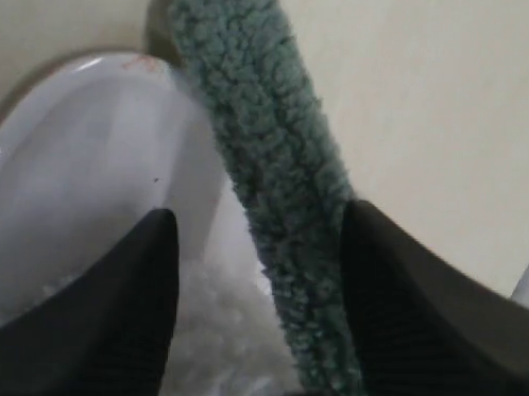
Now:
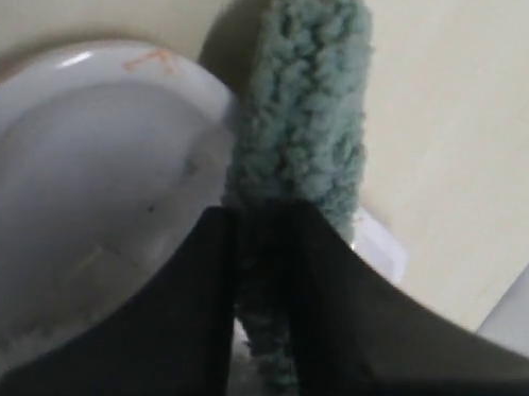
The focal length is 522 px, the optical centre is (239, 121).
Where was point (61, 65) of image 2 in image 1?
[79, 68]
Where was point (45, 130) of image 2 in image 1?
[72, 114]
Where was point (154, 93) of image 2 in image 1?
[146, 86]
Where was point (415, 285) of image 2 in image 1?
hidden
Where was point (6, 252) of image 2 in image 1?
[53, 206]
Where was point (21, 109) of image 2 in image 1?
[56, 99]
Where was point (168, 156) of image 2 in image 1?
[163, 134]
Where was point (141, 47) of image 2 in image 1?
[132, 52]
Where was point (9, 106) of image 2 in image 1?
[47, 97]
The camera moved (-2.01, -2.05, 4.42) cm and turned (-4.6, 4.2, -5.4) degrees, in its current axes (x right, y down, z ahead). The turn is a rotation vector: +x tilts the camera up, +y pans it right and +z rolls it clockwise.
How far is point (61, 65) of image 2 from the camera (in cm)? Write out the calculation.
Match in image 1: (79, 68)
Lens distortion: small
Corrected for the turn = (79, 68) rotated by (4.6, -4.2, 5.4) degrees = (42, 6)
Shift in y = 6 − 65 = -59 px
Pixels from centre = 6 − 121 = -115 px
Depth = (focal length × move down − pixels from centre × move ahead) ÷ shift = (522 × (-2.05) − (-115) × 4.42) ÷ (-59) = (-1070.1 − (-508.3)) ÷ (-59) = -561.8 ÷ (-59) = 9.5 cm
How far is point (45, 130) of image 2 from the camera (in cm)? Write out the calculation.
Match in image 1: (72, 114)
Lens distortion: small
Corrected for the turn = (72, 114) rotated by (4.6, -4.2, 5.4) degrees = (31, 53)
Shift in y = 53 − 130 = -77 px
Pixels from centre = 53 − 121 = -68 px
Depth = (focal length × move down − pixels from centre × move ahead) ÷ shift = (522 × (-2.05) − (-68) × 4.42) ÷ (-77) = (-1070.1 − (-300.56)) ÷ (-77) = -769.54 ÷ (-77) = 10.0 cm
